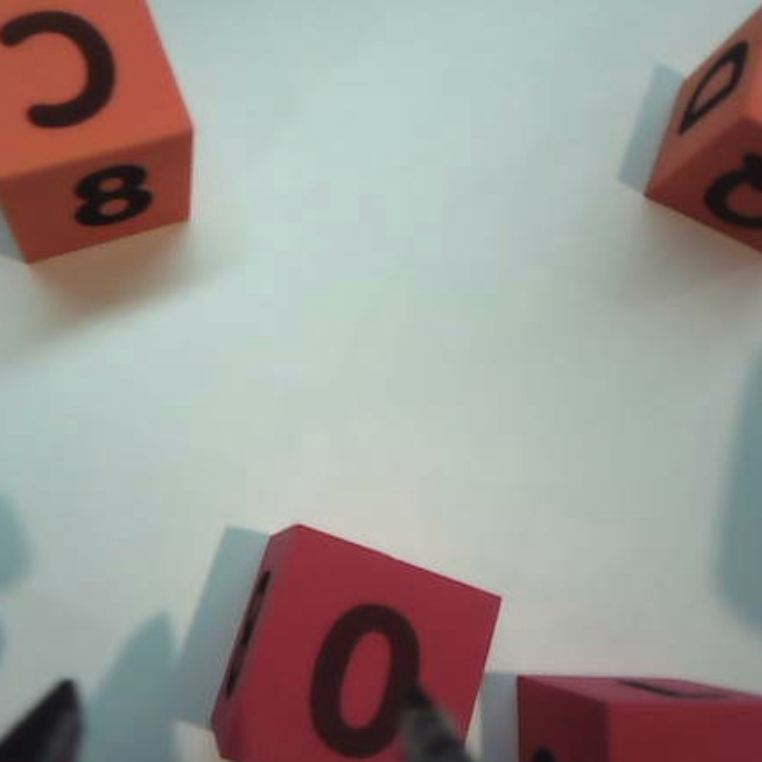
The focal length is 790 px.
How far away from the fingertips is the orange block seen at x=78, y=115? [cm] Just the number.
Answer: 15.0
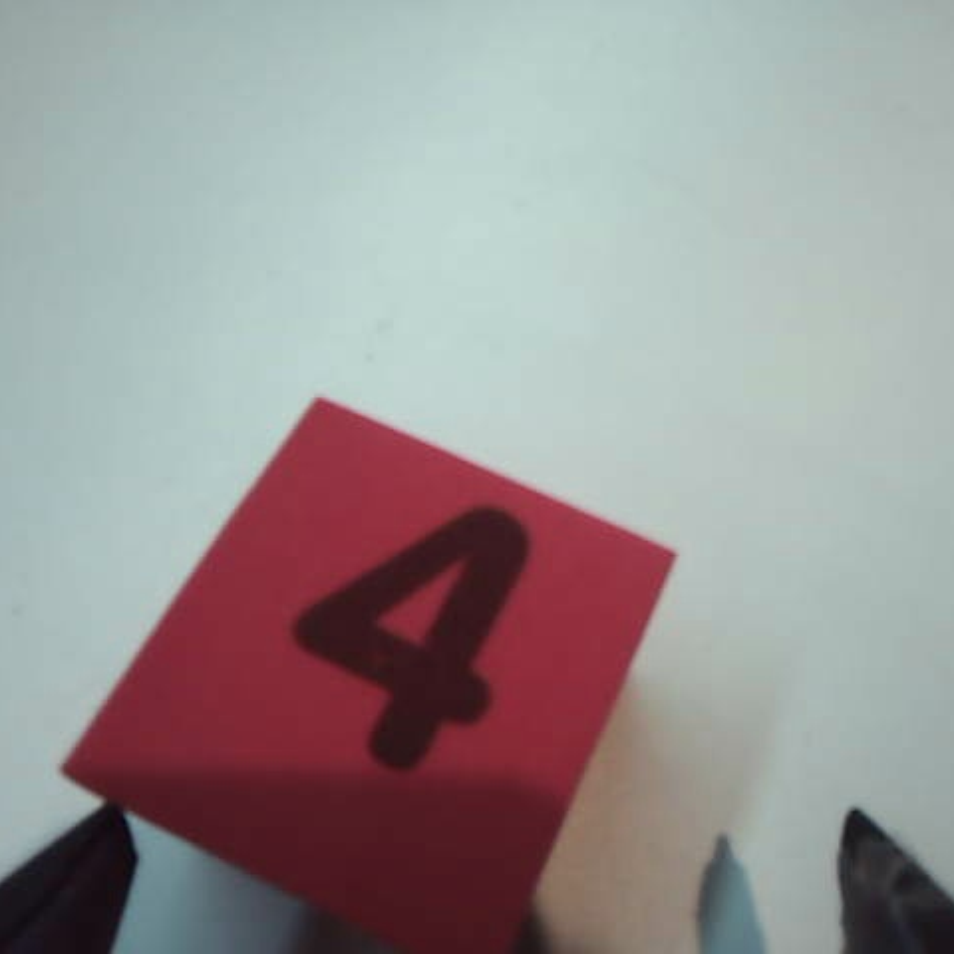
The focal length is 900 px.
How far away from the fingertips is the red block? [cm] Just the number.
Answer: 1.9
